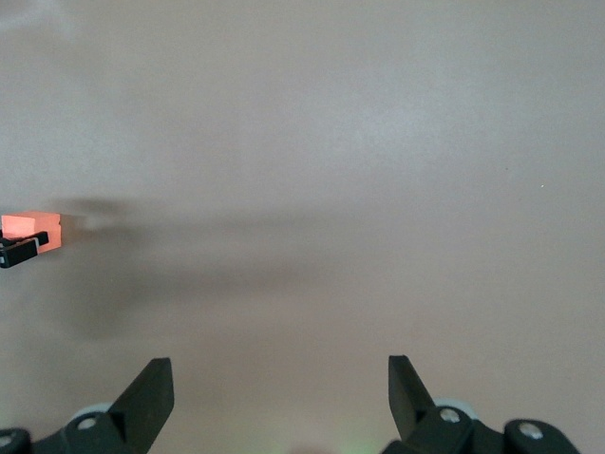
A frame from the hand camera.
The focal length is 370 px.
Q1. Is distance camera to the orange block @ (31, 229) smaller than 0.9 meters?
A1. Yes.

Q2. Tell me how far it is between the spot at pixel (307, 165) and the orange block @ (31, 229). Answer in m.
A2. ~0.475 meters

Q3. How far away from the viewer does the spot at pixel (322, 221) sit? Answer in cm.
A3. Somewhere near 64.6 centimeters.

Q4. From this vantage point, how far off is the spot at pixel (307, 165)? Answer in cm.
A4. Approximately 63.2 centimeters.

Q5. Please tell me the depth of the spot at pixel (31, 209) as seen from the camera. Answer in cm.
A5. Estimated at 68.9 centimeters.

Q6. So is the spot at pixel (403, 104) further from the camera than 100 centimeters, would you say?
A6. No.

